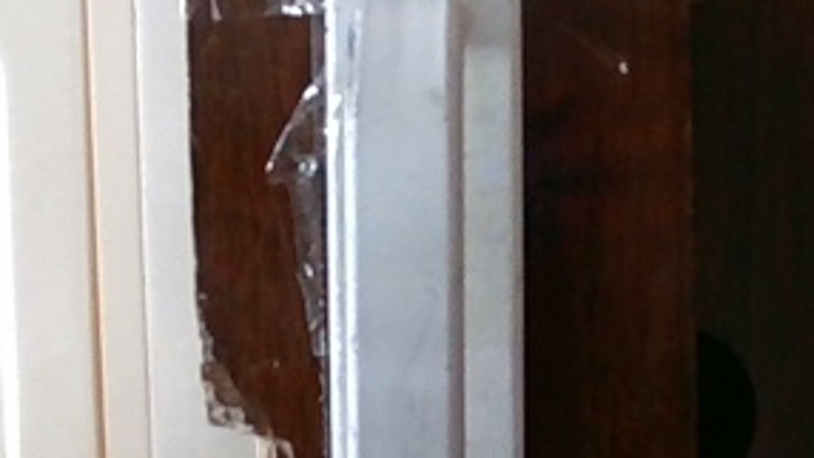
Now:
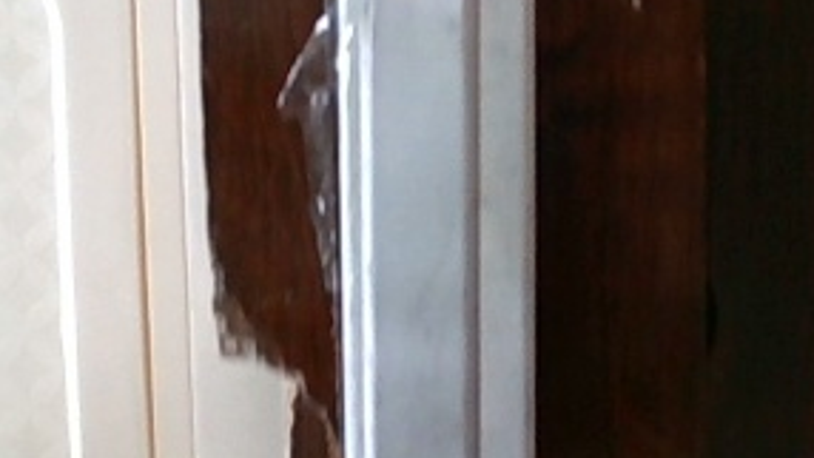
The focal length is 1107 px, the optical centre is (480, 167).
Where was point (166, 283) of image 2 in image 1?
[124, 373]
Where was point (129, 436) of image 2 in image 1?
out of view
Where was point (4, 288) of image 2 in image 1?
out of view
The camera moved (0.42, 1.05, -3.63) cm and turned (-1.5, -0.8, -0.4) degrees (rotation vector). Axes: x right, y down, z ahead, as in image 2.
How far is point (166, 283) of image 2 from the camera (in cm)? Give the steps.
In image 1: (124, 373)
Lens distortion: small
Without the rotation = (124, 373) rotated by (1.5, 0.8, 0.4) degrees = (141, 340)
Parallax in y = 340 - 283 = 57 px
Pixels from centre = 340 - 167 = 173 px
Depth = (focal length * move down - pixels from centre * move ahead) / parallax = (1107 * 1.05 - 173 * (-3.63)) / 57 = (1162.35 - (-627.99)) / 57 = 1790.34 / 57 = 31.4 cm
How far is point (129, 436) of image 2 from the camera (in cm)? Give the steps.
In image 1: out of view, so can't triangulate
Depth by eye ≈ 31.0 cm
